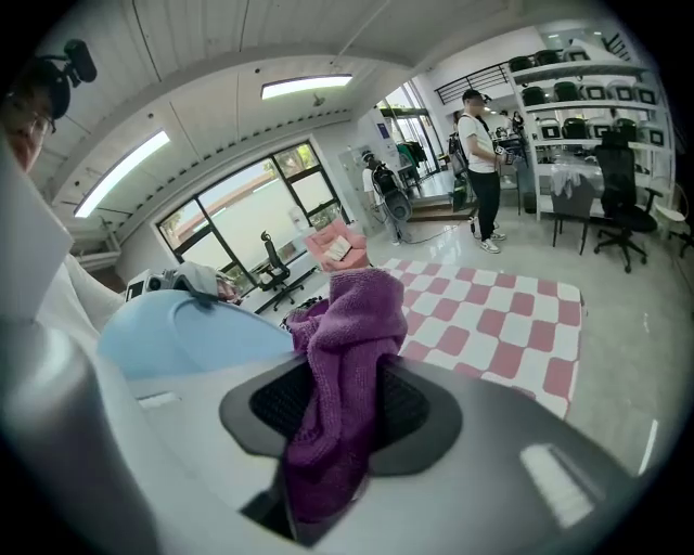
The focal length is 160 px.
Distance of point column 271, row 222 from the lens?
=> 3.296 meters.
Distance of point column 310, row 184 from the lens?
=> 3.500 meters.
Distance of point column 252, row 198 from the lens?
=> 3.002 meters.
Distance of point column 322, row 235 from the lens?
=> 2.412 meters.
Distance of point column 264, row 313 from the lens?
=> 3.016 meters.
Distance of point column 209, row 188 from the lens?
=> 2.525 meters.
